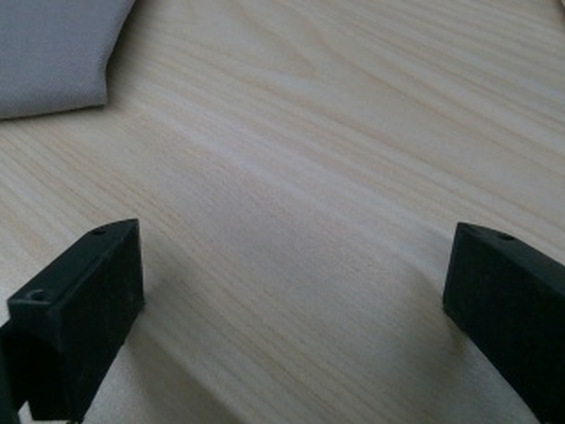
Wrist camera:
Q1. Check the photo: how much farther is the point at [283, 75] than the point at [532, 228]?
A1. 2.5 cm

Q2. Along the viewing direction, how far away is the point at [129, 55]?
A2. 14.4 cm

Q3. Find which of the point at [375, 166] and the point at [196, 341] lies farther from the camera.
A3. the point at [375, 166]

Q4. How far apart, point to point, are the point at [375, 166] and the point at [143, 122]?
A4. 7.9 cm

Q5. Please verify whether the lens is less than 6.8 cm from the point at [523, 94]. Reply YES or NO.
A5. NO

